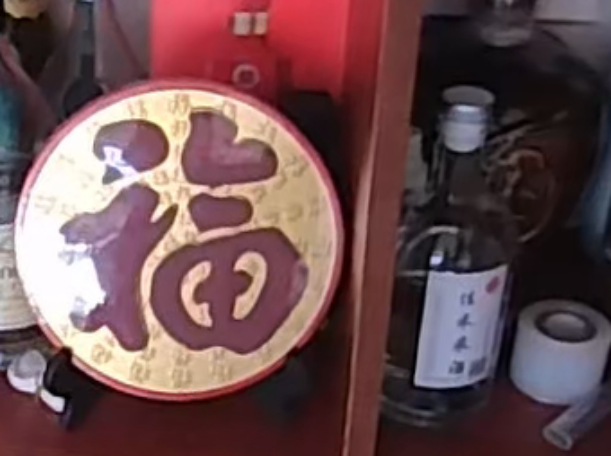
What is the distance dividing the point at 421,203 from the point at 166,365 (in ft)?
0.598

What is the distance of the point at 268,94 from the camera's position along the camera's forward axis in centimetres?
74.2

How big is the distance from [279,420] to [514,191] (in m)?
0.210

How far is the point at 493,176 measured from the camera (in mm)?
735

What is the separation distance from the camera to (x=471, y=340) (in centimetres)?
67.5

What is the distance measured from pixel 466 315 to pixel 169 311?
0.172m

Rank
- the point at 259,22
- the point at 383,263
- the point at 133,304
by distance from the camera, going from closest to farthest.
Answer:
1. the point at 383,263
2. the point at 133,304
3. the point at 259,22

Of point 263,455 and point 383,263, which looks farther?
point 263,455

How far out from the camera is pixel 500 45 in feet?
2.479

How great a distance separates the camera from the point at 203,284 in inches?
25.78

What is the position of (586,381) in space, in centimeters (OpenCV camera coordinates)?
(17.7, 9.7, 72.9)

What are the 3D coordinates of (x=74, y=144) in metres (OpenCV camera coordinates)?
(-0.129, -0.047, 0.629)

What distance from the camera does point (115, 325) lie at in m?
0.657

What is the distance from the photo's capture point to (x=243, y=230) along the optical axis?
0.650m

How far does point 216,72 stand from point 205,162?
0.060 metres

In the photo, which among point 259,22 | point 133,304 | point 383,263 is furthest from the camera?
point 259,22

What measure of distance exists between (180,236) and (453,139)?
0.162 metres

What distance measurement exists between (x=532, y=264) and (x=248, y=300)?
201 millimetres

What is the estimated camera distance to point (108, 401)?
680mm

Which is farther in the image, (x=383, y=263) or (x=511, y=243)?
(x=511, y=243)

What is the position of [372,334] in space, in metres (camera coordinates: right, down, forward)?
(0.036, 0.058, 0.618)

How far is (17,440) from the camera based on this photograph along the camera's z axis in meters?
0.677
